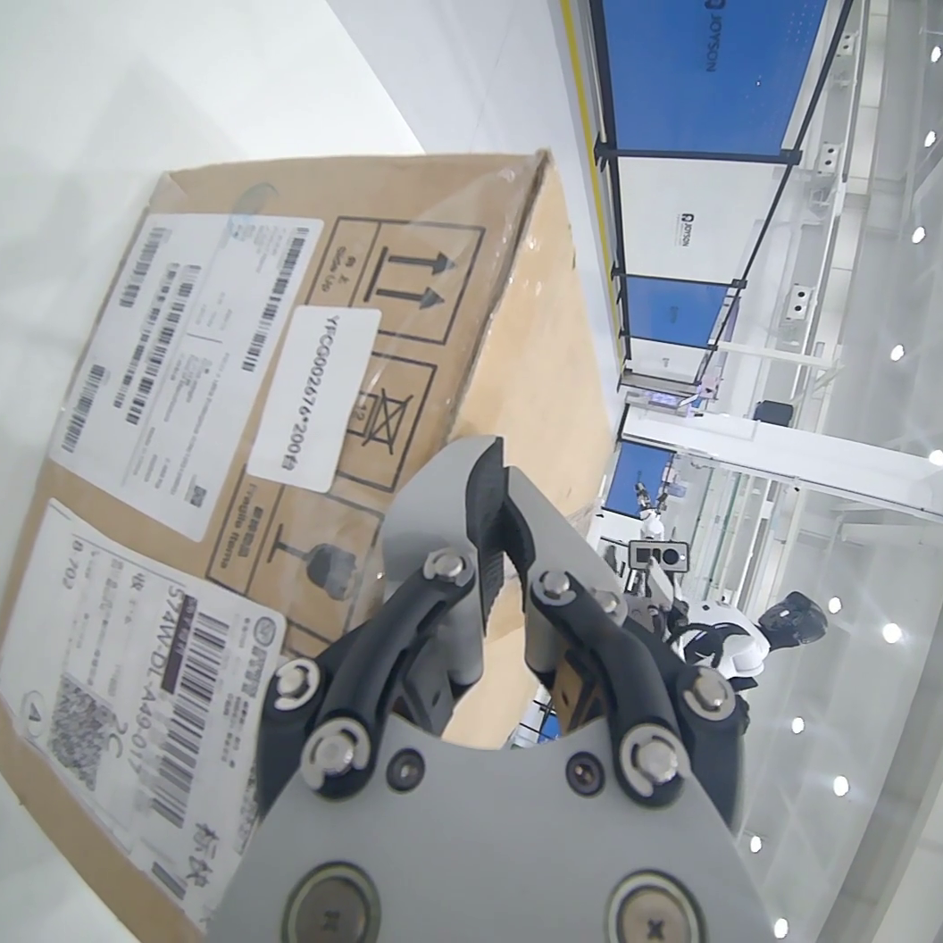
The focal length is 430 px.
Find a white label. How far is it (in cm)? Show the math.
Location: (171, 374)
Opposite edges: (123, 501), (232, 217)
Size in the image = sqrt((232 - 123)**2 + (501 - 217)**2) = 304 px
Physical size ~ 9.7 cm
Distance = focal length * physical size / size in the image = 430 * 9.7 / 304 = 13.7 cm
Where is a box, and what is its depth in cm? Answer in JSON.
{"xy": [298, 329], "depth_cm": 11.8}
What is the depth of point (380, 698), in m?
0.066
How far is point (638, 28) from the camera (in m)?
1.806
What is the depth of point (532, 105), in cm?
167.4
